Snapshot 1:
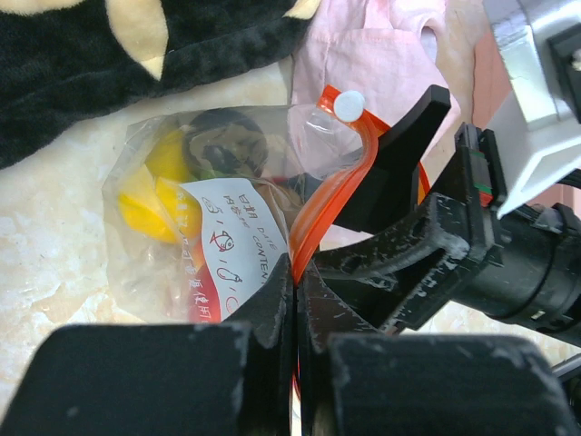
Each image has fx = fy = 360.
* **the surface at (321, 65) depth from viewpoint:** 330 mm.
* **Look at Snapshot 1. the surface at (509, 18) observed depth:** 105 mm.
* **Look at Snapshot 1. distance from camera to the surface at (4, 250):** 291 mm.
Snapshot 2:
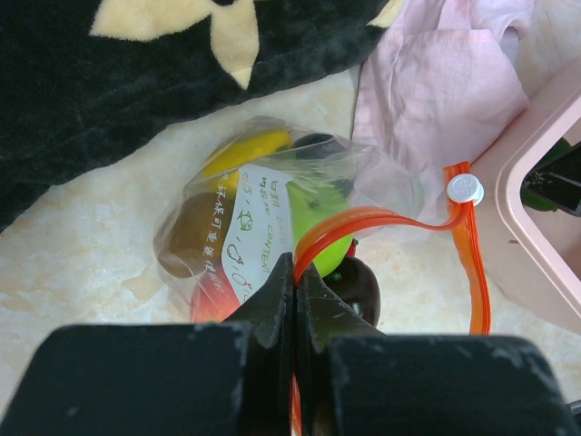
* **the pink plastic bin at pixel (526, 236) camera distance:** 247 mm.
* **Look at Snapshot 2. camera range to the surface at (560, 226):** 414 mm.
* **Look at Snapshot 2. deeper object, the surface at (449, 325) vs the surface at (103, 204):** The surface at (449, 325).
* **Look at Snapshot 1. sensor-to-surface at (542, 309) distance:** 155 mm.
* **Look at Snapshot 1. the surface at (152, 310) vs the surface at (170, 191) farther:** The surface at (152, 310).
